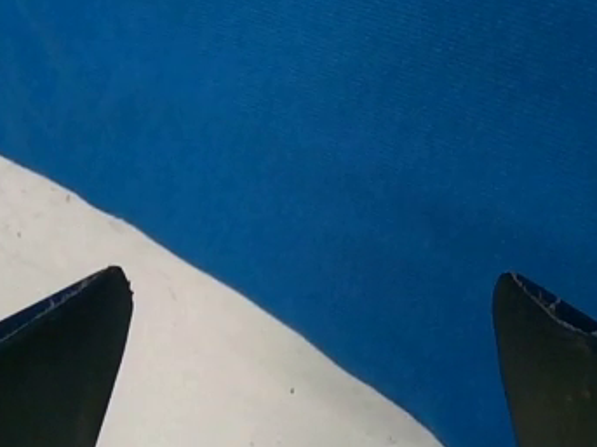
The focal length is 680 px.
1. Along the gripper's forward direction, how far do the fingertips have left to the cloth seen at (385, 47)? No need to be exact. Tell me briefly.
Still 9 cm.
2. pointing line of jaws within 0.93 cm of the cloth
Return a boolean.
false
